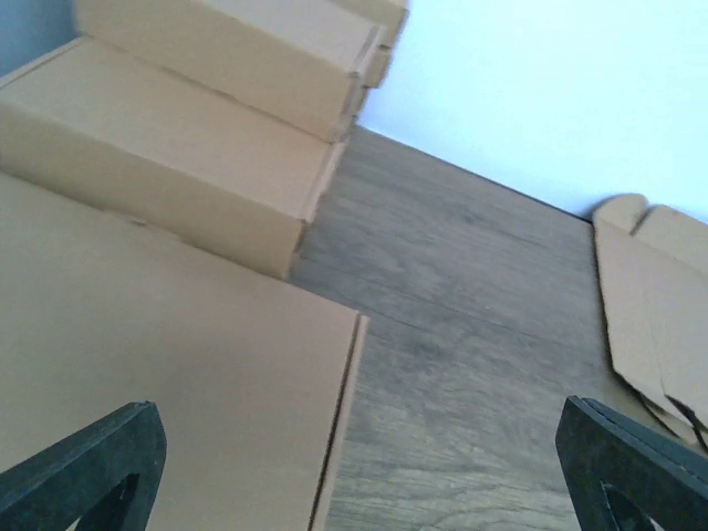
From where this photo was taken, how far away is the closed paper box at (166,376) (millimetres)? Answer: Approximately 208 millimetres.
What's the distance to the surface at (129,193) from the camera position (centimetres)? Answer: About 25.0 centimetres from the camera.
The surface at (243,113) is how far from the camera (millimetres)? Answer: Roughly 287 millimetres.
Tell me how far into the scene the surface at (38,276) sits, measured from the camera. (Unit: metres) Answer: Roughly 0.216 metres.
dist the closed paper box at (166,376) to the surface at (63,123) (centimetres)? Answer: Around 14.7 centimetres.
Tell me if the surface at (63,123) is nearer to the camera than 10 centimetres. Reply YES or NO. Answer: NO
